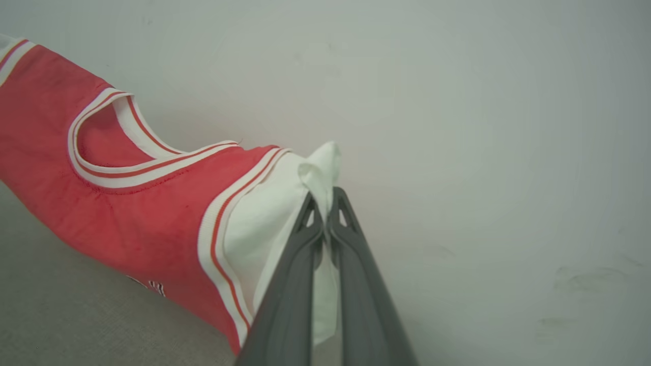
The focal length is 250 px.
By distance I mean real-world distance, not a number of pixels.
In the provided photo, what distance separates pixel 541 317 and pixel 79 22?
88.2 centimetres

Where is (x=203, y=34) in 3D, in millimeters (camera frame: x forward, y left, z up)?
(334, 165, 200)

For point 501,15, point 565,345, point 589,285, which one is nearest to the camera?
point 501,15

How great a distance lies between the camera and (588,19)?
0.756 ft

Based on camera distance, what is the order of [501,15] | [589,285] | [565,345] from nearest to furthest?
1. [501,15]
2. [589,285]
3. [565,345]

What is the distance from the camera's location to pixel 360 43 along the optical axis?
292mm

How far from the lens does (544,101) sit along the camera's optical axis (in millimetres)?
267

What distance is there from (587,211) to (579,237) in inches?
1.58

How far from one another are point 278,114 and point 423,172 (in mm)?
216

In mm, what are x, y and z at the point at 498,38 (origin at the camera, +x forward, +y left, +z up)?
(256, -186, 151)

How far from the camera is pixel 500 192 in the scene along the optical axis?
318mm

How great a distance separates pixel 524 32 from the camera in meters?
0.249

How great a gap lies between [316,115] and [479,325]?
0.446 m

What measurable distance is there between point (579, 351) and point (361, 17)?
62.8 cm

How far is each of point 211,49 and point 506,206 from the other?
0.452m

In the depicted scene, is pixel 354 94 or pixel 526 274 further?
pixel 526 274

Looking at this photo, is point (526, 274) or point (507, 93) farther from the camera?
point (526, 274)

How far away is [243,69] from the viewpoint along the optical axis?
0.340 m

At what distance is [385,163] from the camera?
34.3cm

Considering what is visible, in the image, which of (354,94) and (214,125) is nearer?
(354,94)

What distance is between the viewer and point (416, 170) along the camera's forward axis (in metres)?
0.335

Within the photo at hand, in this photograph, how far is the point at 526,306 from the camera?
377 mm

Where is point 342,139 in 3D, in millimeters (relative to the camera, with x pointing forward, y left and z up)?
(344, -25, 58)
